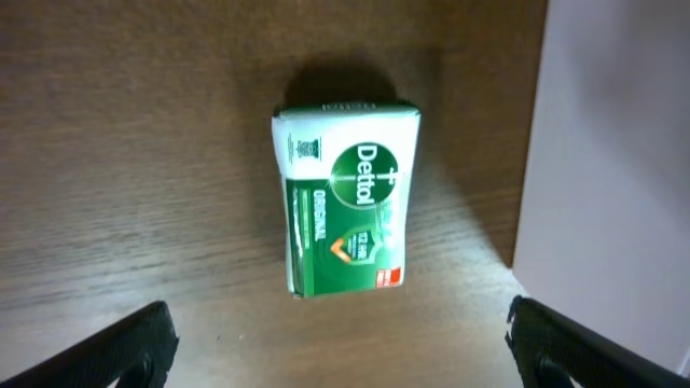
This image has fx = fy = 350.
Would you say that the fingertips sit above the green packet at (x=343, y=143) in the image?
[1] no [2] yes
1
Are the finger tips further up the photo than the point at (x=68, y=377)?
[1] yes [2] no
1
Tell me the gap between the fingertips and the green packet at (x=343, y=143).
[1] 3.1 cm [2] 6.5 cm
2
